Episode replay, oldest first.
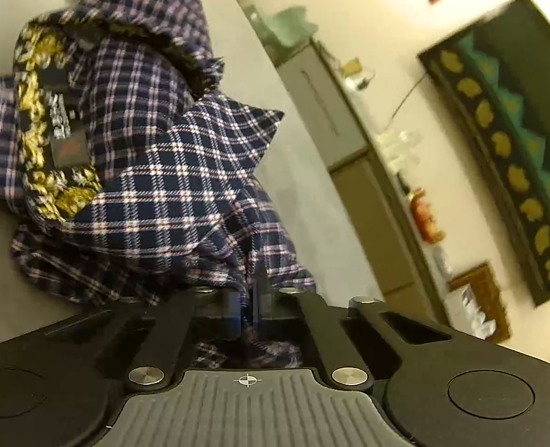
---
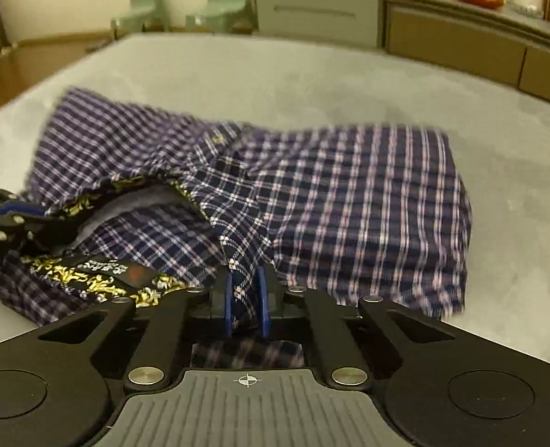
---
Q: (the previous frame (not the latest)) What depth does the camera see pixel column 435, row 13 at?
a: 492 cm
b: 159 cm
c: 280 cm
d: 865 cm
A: b
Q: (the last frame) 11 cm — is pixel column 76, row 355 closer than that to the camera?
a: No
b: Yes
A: b
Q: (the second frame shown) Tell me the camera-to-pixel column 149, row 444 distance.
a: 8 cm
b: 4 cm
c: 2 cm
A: b
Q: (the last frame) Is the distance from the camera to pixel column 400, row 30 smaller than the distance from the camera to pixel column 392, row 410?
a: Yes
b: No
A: b
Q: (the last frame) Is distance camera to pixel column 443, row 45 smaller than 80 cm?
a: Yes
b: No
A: b
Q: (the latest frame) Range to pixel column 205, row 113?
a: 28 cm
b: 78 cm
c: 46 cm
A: c
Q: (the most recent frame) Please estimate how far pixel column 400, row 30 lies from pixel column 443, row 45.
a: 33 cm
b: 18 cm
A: b
